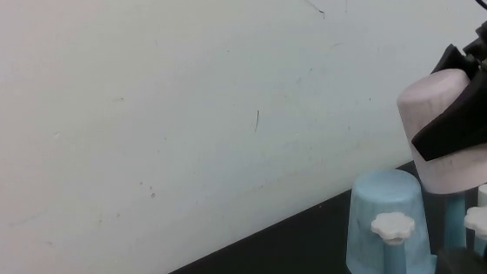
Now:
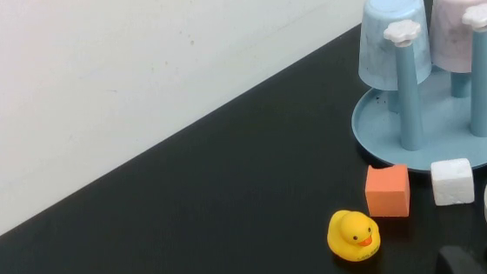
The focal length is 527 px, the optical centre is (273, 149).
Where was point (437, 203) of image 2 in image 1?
out of view
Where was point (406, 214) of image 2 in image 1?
out of view
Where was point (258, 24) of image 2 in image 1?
[232, 183]
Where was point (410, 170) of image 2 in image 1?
out of view
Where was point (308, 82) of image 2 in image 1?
[279, 253]
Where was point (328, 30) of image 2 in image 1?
[308, 196]
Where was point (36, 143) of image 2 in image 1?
out of view
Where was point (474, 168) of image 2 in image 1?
out of view
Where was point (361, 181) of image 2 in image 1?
out of view
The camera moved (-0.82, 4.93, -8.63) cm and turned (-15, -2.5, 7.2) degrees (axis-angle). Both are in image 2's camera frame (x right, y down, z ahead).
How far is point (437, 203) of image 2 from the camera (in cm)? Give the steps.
Same point in image 1: out of view, so can't triangulate
Depth ≈ 53.0 cm
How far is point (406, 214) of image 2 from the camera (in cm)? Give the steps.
Same point in image 1: out of view, so can't triangulate
Depth ≈ 53.3 cm
